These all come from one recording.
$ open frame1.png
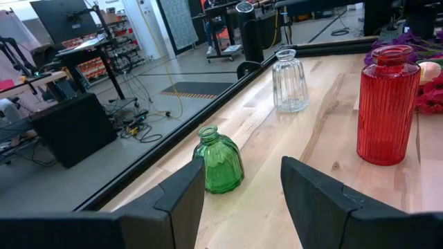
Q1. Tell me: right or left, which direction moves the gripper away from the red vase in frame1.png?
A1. left

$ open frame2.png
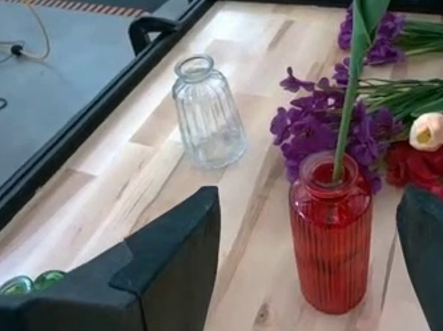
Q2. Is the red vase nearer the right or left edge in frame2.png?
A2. right

